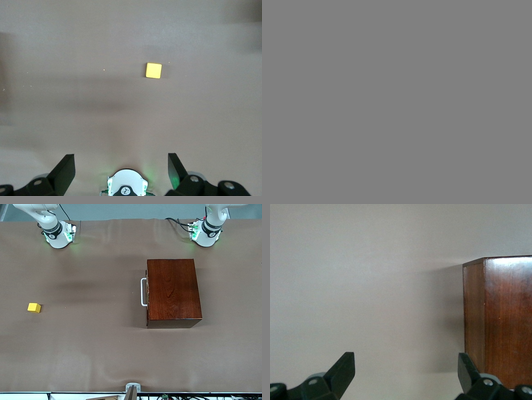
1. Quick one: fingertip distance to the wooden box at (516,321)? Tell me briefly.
Right now, the wooden box at (516,321) is 14.7 inches from the gripper tips.
